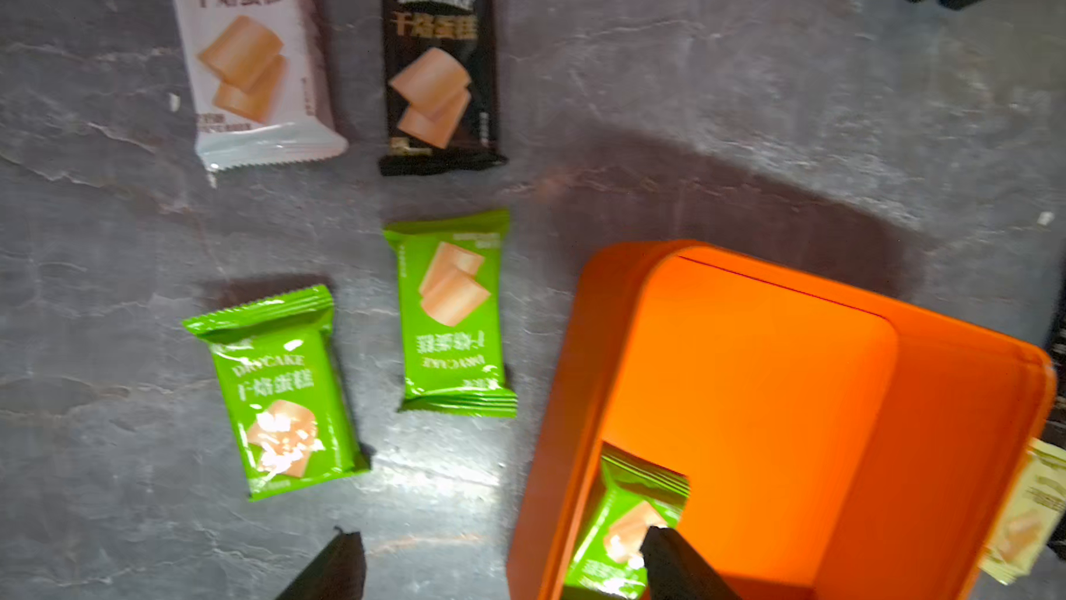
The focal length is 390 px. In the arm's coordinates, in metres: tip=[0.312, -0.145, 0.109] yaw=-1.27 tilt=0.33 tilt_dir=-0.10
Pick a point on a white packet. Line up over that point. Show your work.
White packet: pixel (247, 24)
Going straight down, the gripper lands at: (480, 412)
Gap right in the picture ≈ -0.082 m
Gap up in the picture ≈ 0.144 m
Picture right, in the arm's axes = (cos(yaw), sin(yaw)) = (cos(-1.27), sin(-1.27)) = (0.296, -0.955)
Picture up, in the arm's axes = (-sin(yaw), cos(yaw)) = (0.955, 0.296)
Move = gap right * picture right + gap up * picture up = -0.082 * (0.296, -0.955) + 0.144 * (0.955, 0.296) = (0.113, 0.121) m
Goal = tip + move = (0.312, -0.145) + (0.113, 0.121) = (0.425, -0.024) m
Distance to move = sqrt(0.113^2 + 0.121^2) = 0.166 m
Lined up before the move (within 0.02 m)? 0.166 >= 0.02, so no
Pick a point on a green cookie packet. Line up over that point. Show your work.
Green cookie packet: pixel (640, 496)
Going straight down, the gripper lands at: (480, 412)
Gap right in the picture ≈ 0.075 m
Gap up in the picture ≈ -0.041 m
Picture right, in the arm's axes = (cos(yaw), sin(yaw)) = (cos(-1.27), sin(-1.27)) = (0.296, -0.955)
Picture up, in the arm's axes = (-sin(yaw), cos(yaw)) = (0.955, 0.296)
Move = gap right * picture right + gap up * picture up = 0.075 * (0.296, -0.955) + (-0.041) * (0.955, 0.296) = (-0.017, -0.084) m
Goal = tip + move = (0.312, -0.145) + (-0.017, -0.084) = (0.295, -0.229) m
Distance to move = sqrt((-0.017)^2 + (-0.084)^2) = 0.086 m
Lined up before the move (within 0.02 m)? 0.086 >= 0.02, so no
